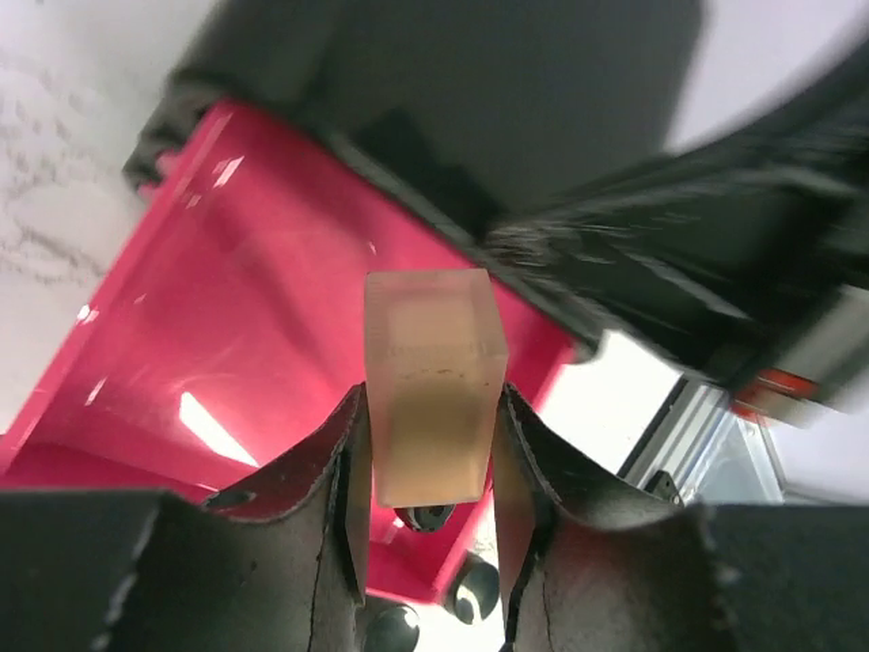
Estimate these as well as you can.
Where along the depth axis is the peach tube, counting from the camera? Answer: 12.3 centimeters
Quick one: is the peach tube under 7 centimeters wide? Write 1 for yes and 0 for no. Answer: 1
